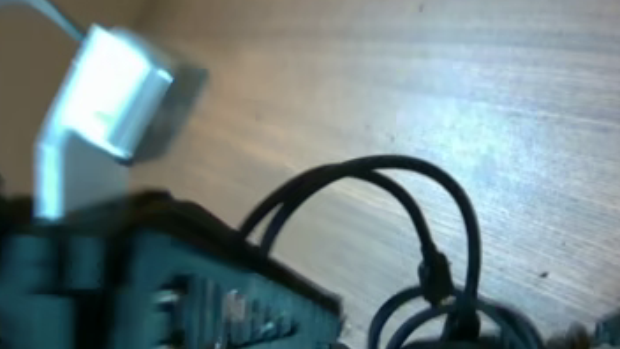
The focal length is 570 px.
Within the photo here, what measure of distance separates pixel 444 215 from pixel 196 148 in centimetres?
33.6

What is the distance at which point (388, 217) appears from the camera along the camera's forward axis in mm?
437

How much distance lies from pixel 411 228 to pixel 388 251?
0.081 feet

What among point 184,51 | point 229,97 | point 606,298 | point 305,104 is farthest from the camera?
point 184,51

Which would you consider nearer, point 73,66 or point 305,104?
point 305,104

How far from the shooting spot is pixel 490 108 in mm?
405

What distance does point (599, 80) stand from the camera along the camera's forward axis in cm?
35.9

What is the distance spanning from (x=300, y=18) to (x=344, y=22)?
6.5 centimetres

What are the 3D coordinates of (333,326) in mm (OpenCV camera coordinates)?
(8, 54, 205)

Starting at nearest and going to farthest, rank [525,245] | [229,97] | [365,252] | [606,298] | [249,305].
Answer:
[249,305] < [606,298] < [525,245] < [365,252] < [229,97]

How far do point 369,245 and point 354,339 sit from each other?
0.070m

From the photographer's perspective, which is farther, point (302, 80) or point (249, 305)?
point (302, 80)

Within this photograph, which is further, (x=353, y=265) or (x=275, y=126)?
(x=275, y=126)

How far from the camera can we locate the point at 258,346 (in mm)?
204

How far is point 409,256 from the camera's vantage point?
0.416 metres

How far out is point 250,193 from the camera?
1.838 feet

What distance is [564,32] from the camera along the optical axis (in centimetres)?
38.4

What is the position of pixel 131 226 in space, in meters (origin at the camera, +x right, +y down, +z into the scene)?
(-0.062, 0.018, 0.194)

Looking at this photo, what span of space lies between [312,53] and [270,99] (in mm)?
65

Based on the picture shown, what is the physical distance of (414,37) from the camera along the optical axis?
1.550ft

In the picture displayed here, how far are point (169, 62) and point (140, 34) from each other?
2.338ft

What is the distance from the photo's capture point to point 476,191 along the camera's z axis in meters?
0.395

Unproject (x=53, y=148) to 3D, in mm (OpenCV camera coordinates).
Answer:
(-89, -9, 193)
